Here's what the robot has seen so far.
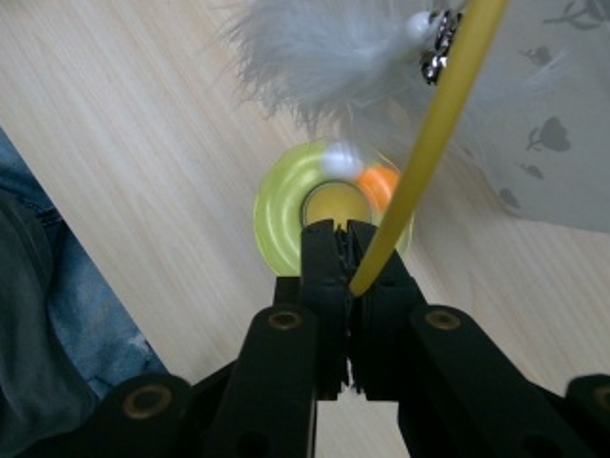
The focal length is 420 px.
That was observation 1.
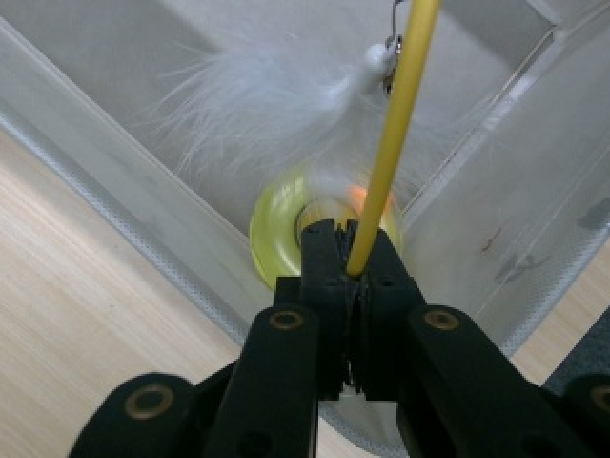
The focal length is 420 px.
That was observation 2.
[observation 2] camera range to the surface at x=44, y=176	31.2 centimetres
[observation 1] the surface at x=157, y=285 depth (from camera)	34.3 centimetres
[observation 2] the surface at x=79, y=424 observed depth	31.6 centimetres
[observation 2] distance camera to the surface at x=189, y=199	30.1 centimetres
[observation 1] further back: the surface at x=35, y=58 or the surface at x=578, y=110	the surface at x=35, y=58
